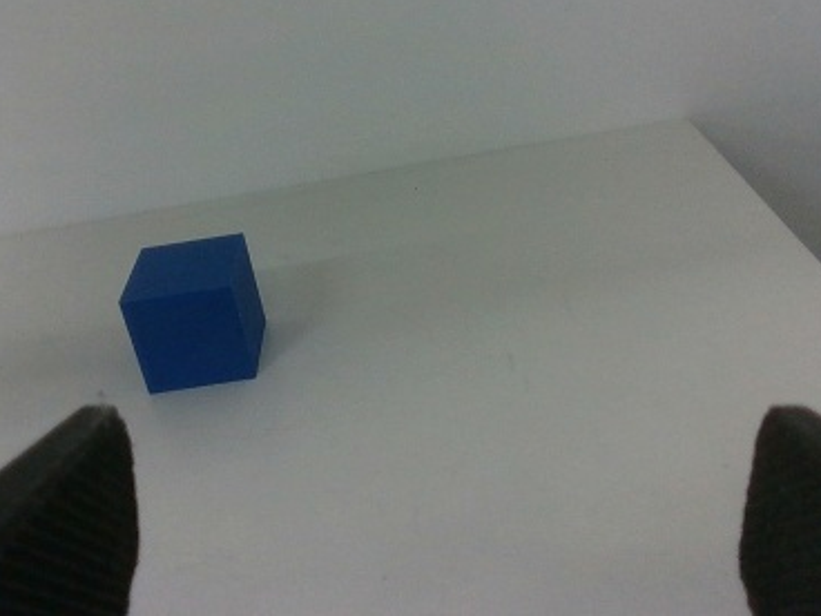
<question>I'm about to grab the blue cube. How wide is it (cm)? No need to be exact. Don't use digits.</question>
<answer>Six centimetres.</answer>
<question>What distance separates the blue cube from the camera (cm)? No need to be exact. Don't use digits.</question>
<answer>Forty-five centimetres.</answer>
